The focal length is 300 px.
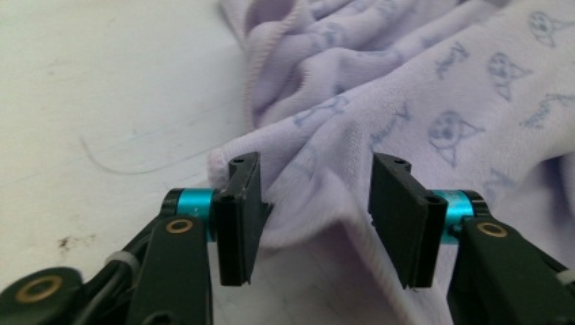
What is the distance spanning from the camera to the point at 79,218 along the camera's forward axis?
120mm

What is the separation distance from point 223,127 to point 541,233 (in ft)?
0.501

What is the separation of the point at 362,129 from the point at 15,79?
0.191 meters

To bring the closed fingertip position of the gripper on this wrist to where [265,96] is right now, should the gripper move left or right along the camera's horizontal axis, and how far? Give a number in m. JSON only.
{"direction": "left", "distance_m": 0.020}

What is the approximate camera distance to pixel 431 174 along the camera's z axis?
0.389ft

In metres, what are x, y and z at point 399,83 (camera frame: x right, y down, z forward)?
(0.048, -0.034, 0.128)

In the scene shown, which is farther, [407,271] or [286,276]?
[286,276]

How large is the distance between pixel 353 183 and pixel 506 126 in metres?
0.077

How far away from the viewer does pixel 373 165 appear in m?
0.099

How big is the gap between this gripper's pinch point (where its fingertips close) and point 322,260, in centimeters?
3.2

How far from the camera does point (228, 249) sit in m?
0.076

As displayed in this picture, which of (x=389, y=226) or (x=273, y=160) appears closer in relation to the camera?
(x=389, y=226)

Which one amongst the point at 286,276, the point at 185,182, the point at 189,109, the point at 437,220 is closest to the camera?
the point at 437,220

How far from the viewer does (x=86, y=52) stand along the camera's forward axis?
183mm

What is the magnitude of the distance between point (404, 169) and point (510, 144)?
0.071 m

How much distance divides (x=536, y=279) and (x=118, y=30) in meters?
0.245

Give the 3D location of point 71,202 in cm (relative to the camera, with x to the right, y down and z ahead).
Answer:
(-9.2, 1.7, 12.3)

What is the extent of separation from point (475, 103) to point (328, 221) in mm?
92

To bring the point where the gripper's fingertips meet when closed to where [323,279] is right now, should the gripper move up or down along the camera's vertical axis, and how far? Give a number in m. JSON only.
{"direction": "down", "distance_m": 0.038}

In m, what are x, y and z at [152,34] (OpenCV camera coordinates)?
(-0.093, -0.088, 0.201)

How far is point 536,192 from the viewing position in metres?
0.140

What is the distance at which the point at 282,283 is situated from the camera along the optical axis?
0.368 feet

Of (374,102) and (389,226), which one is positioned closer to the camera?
(389,226)

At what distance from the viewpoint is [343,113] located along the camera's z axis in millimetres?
116

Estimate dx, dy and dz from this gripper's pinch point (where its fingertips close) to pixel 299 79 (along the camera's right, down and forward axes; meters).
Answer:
(-0.004, -0.046, 0.024)

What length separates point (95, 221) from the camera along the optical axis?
0.393 ft

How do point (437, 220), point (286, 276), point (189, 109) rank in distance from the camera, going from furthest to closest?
point (189, 109), point (286, 276), point (437, 220)
